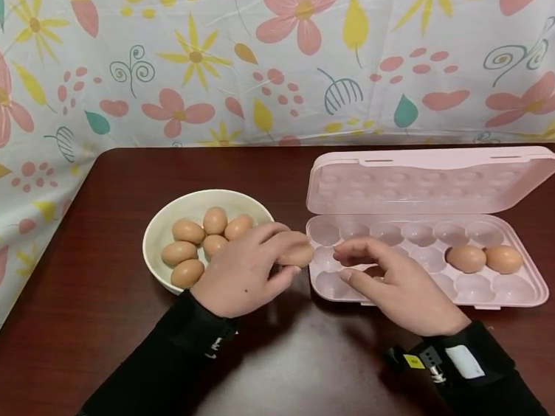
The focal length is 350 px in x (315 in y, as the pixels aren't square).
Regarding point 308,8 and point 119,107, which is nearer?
point 308,8

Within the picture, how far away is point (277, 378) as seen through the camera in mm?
476

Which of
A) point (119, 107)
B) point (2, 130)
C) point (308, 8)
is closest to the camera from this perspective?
point (2, 130)

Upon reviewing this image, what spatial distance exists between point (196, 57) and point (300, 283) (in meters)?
0.454

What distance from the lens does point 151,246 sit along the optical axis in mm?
538

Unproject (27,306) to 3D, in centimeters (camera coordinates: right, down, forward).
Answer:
(-40.8, 18.0, 53.3)

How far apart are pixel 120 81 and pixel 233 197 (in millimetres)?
347

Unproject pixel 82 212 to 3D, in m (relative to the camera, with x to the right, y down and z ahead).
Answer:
(-0.408, 0.012, 0.688)

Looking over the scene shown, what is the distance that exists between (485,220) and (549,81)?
27.4 cm

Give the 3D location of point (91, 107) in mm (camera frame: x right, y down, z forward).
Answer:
(-394, -235, 684)

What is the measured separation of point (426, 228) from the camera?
1.987ft

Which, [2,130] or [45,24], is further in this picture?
[45,24]

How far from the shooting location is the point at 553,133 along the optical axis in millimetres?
755

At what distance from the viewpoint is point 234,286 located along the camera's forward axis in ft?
1.270

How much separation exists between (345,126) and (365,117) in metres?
0.044

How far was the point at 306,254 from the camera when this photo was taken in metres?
0.454

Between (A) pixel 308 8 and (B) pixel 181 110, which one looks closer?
(A) pixel 308 8

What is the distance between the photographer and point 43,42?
20.85 inches

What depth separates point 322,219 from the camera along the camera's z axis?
60.1 centimetres

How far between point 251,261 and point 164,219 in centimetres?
23.3

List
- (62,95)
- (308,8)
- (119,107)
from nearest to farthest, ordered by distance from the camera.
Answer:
(308,8) → (62,95) → (119,107)

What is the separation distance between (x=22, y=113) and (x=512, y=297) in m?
0.749

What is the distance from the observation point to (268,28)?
0.536m
